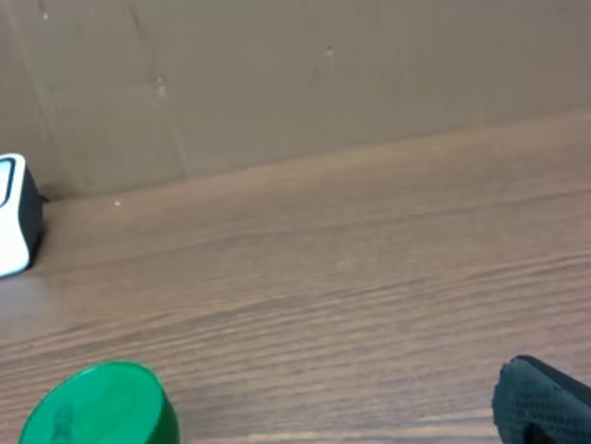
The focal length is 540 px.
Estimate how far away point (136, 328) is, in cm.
42.0
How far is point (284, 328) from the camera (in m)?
0.380
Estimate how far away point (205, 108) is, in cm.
61.9
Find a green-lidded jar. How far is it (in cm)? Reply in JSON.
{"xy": [102, 438], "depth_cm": 22.3}
